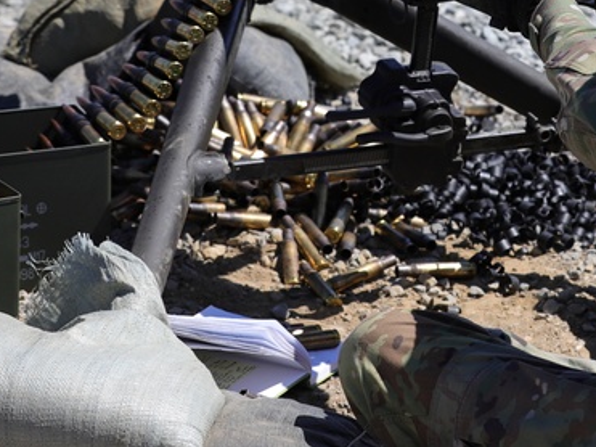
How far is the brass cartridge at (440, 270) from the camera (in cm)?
532.4
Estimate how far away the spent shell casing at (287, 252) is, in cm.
529.3
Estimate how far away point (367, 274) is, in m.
5.23
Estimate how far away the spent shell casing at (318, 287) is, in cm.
512.1
